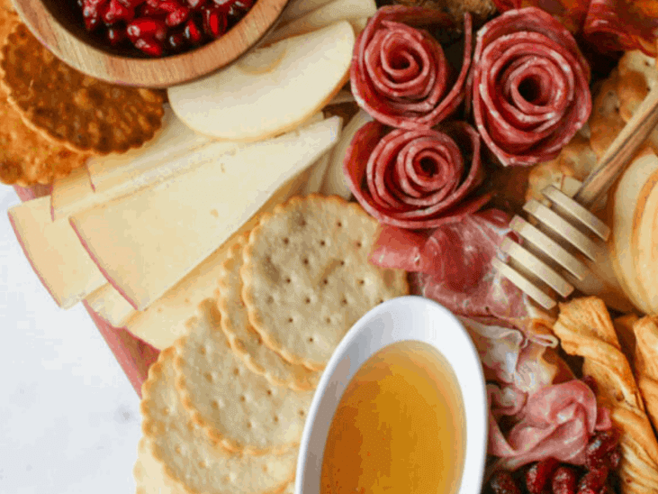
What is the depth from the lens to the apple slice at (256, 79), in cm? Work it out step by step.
Opposite edges: (177, 116), (355, 35)
Physical size across the view: about 7.0 cm
Size in the image = sqrt((355 - 177)^2 + (116 - 35)^2) = 196 px
Focal length: about 1380 px
Depth = focal length * physical size / size in the image = 1380 * 7.0 / 196 = 49.3 cm
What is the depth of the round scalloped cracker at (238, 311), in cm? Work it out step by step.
Opposite edges: (237, 237), (314, 389)
Physical size across the view: about 6.2 cm
Size in the image = sqrt((314 - 237)^2 + (389 - 237)^2) = 170 px
Depth = focal length * physical size / size in the image = 1380 * 6.2 / 170 = 50.3 cm
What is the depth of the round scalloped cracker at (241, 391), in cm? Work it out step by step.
Opposite edges: (178, 340), (296, 448)
Physical size across the view: about 5.9 cm
Size in the image = sqrt((296 - 178)^2 + (448 - 340)^2) = 160 px
Depth = focal length * physical size / size in the image = 1380 * 5.9 / 160 = 50.9 cm
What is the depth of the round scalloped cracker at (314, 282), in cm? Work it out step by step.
Opposite edges: (257, 332), (377, 222)
Physical size across the view: about 5.9 cm
Size in the image = sqrt((377 - 257)^2 + (332 - 222)^2) = 163 px
Depth = focal length * physical size / size in the image = 1380 * 5.9 / 163 = 50.0 cm
